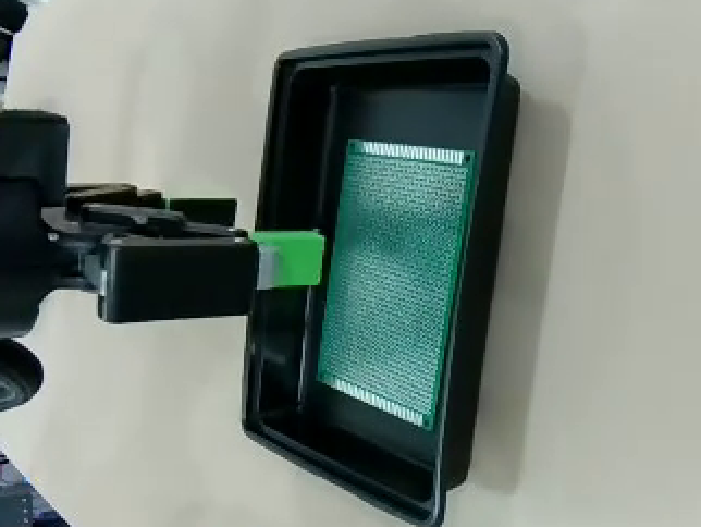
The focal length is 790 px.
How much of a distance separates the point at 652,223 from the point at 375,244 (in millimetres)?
138

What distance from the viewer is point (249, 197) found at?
0.441 metres

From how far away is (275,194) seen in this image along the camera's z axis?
374 millimetres

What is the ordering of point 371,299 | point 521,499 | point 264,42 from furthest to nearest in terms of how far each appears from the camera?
point 264,42 → point 371,299 → point 521,499

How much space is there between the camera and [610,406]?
267 mm

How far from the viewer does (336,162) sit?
38.1 centimetres

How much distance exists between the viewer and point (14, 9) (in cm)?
25.9

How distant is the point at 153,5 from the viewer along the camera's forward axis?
0.551m

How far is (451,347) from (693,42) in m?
0.141

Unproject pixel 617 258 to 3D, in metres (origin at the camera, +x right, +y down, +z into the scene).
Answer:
(0.095, -0.003, 0.267)

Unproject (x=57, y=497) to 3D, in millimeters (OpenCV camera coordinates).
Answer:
(-284, 213, 684)

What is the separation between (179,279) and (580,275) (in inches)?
5.72

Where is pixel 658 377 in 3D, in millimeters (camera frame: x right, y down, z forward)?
(106, 39, 252)

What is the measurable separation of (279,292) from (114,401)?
26.0 cm

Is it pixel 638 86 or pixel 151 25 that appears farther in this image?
pixel 151 25

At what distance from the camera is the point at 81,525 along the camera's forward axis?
64.0 cm

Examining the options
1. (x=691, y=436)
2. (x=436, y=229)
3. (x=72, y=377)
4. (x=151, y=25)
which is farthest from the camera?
(x=72, y=377)

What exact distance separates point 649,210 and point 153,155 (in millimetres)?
369

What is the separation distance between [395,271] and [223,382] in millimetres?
161

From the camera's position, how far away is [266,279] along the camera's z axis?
30.7 cm

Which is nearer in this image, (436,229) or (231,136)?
(436,229)

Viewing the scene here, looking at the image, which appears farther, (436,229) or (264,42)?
(264,42)

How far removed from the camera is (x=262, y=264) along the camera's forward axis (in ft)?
0.980
